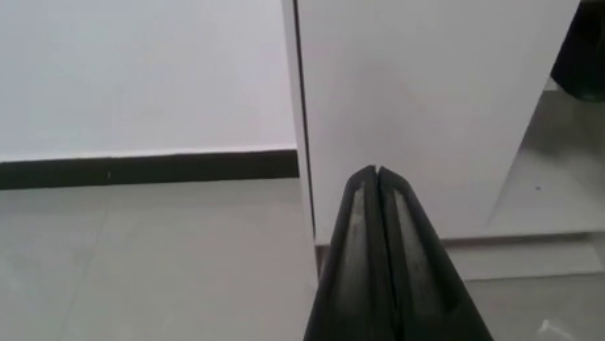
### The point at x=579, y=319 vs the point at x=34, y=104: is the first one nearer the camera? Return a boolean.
True

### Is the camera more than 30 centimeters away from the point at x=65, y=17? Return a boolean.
True

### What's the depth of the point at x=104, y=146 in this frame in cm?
68 centimeters

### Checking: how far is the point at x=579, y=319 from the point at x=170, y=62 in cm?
65 centimeters

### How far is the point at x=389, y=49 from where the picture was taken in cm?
32 centimeters

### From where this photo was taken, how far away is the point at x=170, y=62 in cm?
59 centimeters

